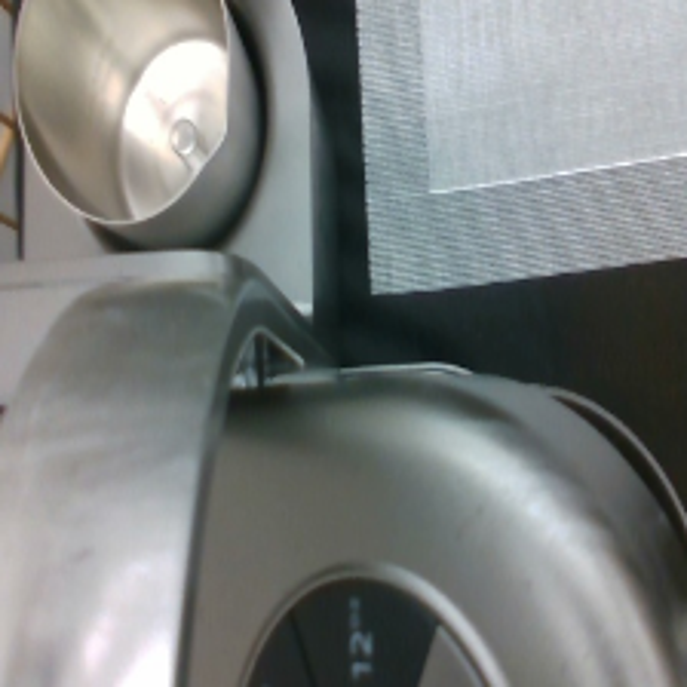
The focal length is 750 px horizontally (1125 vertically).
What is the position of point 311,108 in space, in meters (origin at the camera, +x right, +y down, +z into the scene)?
(-0.021, -0.076, 0.363)

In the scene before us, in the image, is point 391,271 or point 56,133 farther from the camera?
point 391,271

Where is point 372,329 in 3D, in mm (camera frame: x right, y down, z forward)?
(12, -6, 478)

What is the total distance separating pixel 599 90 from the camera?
1.572 feet

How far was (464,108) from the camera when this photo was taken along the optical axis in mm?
487

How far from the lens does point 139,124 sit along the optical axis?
1.285 ft

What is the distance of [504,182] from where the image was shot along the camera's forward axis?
48.1 centimetres

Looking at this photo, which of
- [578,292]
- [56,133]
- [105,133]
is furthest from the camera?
[578,292]

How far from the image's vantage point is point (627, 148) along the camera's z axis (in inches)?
18.71

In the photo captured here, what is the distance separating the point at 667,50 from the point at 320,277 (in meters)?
0.25

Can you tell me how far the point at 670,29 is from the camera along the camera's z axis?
477 millimetres

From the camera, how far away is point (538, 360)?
47.0 centimetres

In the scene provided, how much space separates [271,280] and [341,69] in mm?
179

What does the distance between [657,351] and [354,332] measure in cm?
18.6

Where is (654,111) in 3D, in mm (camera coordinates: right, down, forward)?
(187, -97, 475)

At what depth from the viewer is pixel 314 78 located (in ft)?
1.62

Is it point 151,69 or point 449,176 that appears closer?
point 151,69

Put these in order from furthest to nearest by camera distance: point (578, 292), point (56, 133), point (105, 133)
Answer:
point (578, 292) > point (105, 133) > point (56, 133)

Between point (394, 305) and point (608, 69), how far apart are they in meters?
0.17

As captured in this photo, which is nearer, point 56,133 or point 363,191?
point 56,133

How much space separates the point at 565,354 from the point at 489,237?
0.223 ft

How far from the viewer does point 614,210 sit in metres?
0.47

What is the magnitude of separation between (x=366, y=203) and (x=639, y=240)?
0.559ft
